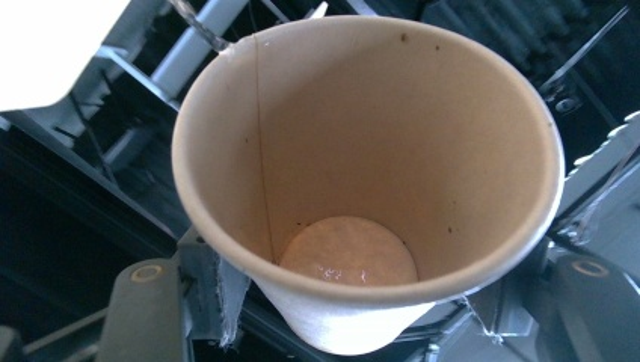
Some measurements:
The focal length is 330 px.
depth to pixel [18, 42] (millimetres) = 291
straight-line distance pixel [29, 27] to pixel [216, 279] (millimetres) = 357
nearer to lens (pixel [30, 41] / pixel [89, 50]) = pixel [30, 41]
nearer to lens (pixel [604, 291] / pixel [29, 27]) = pixel [604, 291]
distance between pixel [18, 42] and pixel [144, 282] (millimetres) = 356
